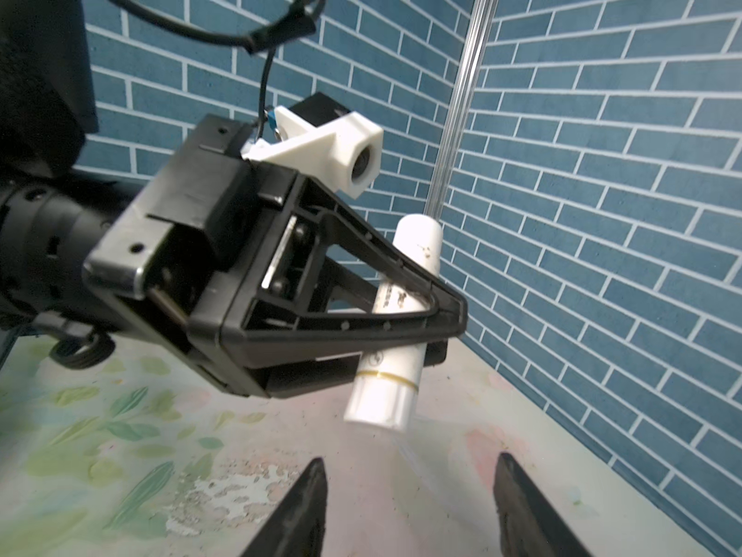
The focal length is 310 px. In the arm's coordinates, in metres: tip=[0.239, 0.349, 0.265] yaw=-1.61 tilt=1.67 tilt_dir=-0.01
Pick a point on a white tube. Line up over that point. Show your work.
White tube: pixel (418, 241)
Where the gripper would land: below the picture
Gap right in the picture ~ -0.007 m
Gap up in the picture ~ 0.069 m
Picture right, in the arm's axes = (cos(yaw), sin(yaw)) = (cos(-1.61), sin(-1.61)) = (-0.039, -0.999)
Picture up, in the arm's axes = (-sin(yaw), cos(yaw)) = (0.999, -0.039)
Move = gap right * picture right + gap up * picture up = -0.007 * (-0.039, -0.999) + 0.069 * (0.999, -0.039) = (0.069, 0.004) m
New position = tip + move = (0.239, 0.349) + (0.069, 0.004) = (0.308, 0.353) m
Length of the move = sqrt(0.069**2 + 0.004**2) = 0.069 m
Lined up before the move (within 0.02 m)? 0.069 >= 0.02, so no
